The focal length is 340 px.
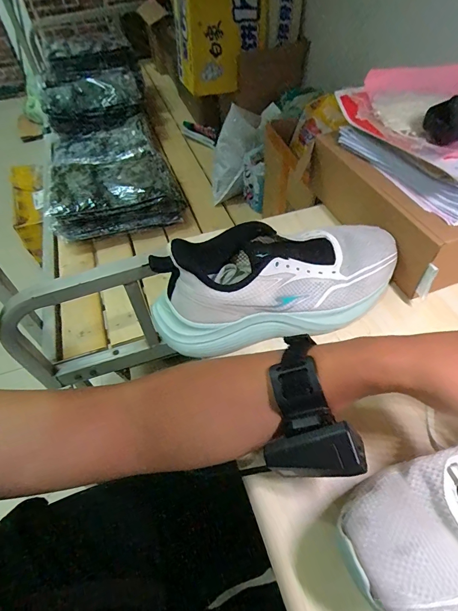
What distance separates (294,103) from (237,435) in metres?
0.793

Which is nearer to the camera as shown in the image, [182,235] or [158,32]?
[182,235]

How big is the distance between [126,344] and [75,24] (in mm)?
2119

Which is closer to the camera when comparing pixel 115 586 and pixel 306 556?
pixel 306 556

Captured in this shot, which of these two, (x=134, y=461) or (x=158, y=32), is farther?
(x=158, y=32)

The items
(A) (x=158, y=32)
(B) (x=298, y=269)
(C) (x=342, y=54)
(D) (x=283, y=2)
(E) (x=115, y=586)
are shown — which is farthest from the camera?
(A) (x=158, y=32)

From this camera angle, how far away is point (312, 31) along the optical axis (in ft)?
3.428

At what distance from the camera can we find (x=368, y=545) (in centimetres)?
21.1

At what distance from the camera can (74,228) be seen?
957mm

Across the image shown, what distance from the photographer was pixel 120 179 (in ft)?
3.348

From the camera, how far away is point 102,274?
56.1 cm

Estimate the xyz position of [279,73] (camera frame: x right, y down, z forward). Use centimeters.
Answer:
(16.4, -75.3, 110.8)

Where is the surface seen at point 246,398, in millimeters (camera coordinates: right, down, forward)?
(14, 74, 272)

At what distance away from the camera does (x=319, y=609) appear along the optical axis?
240mm

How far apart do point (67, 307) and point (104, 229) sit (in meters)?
0.281

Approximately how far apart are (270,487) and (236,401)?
0.266 ft

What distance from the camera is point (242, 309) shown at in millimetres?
329

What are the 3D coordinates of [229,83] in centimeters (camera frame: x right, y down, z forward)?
(0.1, -70.9, 109.0)

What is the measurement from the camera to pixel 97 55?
131.4 cm

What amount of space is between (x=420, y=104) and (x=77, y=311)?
0.759 metres

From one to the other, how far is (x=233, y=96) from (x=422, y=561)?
1272 mm

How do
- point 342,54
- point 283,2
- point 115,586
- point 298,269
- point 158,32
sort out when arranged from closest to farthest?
point 298,269 < point 115,586 < point 283,2 < point 342,54 < point 158,32

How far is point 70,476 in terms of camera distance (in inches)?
10.23
